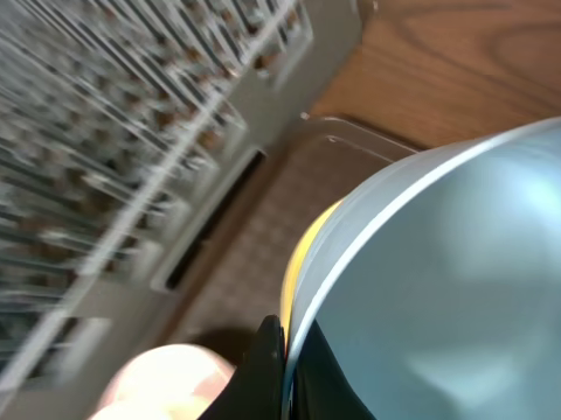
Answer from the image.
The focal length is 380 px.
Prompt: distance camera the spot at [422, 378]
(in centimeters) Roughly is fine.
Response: 13

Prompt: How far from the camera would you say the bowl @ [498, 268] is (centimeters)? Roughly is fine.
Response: 13

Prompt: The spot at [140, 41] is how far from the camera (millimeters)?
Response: 439

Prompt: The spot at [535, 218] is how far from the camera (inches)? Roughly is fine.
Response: 5

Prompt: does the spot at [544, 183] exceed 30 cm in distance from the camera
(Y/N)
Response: N.

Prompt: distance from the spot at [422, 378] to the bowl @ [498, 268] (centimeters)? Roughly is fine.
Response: 5

